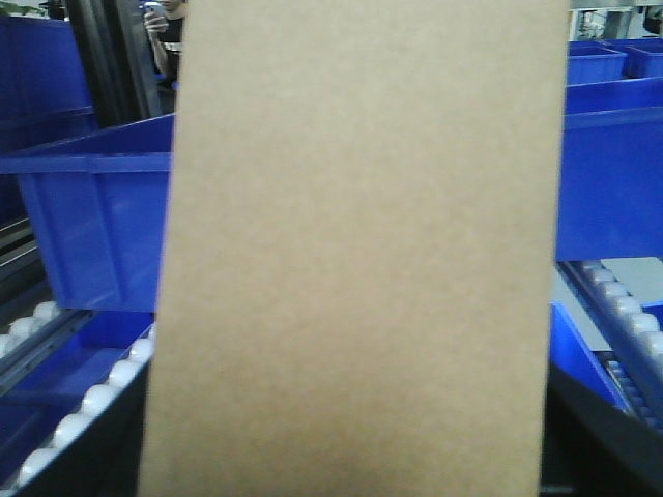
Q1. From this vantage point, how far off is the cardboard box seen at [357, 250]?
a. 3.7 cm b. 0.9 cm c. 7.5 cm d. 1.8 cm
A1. c.

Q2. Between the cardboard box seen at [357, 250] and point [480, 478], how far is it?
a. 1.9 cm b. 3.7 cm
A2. b.

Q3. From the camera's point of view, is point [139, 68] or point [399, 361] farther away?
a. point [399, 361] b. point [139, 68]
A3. b.

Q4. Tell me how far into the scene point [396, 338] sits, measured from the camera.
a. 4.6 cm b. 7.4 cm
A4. b.

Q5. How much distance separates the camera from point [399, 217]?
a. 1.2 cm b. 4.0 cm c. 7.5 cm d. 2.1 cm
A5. c.

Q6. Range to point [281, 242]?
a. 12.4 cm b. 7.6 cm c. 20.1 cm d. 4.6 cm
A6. b.

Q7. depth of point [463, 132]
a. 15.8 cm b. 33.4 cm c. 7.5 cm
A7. c.

